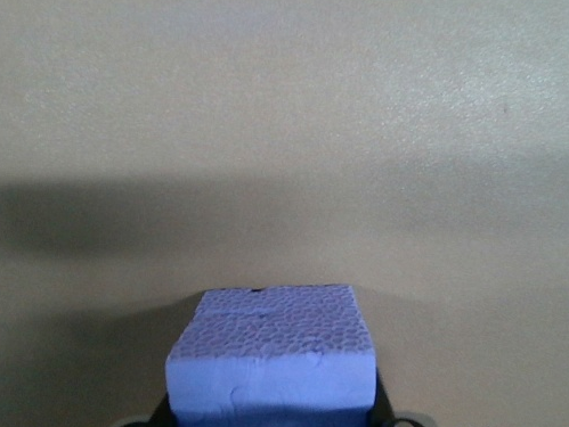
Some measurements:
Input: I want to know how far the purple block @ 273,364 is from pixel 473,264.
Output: 0.096 m
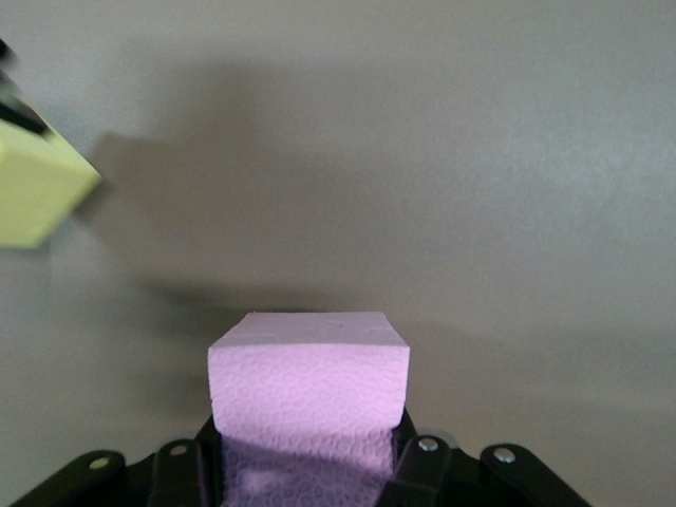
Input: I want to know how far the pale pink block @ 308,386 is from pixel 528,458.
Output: 0.062 m
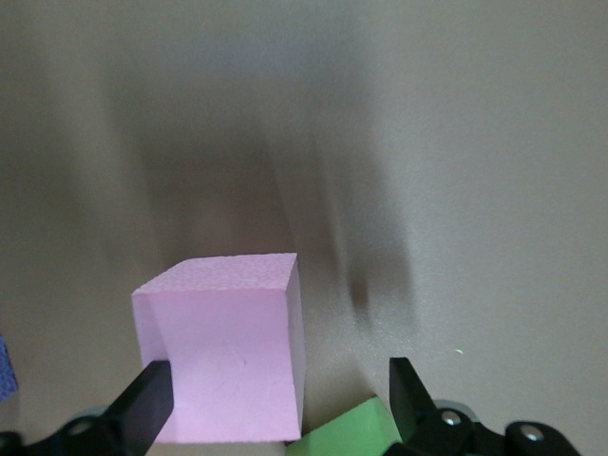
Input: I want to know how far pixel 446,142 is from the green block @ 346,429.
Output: 0.154 m
